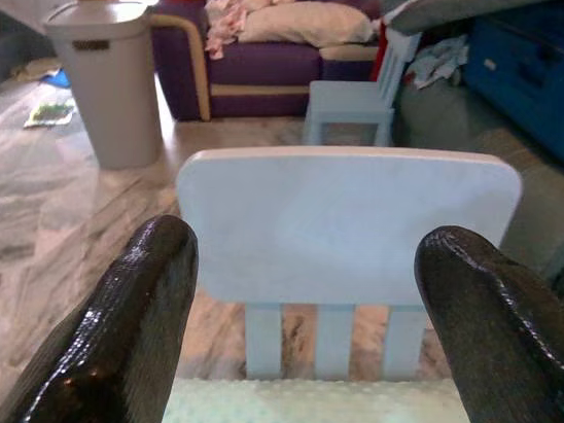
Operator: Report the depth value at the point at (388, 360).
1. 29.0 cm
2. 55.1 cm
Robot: 2
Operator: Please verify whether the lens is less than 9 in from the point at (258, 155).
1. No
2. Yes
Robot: 1
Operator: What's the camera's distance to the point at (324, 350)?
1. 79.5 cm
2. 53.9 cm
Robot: 2
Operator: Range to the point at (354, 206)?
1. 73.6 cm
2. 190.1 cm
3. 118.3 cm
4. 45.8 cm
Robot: 4
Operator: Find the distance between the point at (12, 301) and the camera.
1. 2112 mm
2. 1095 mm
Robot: 2
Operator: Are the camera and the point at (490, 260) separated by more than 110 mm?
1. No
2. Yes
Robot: 1
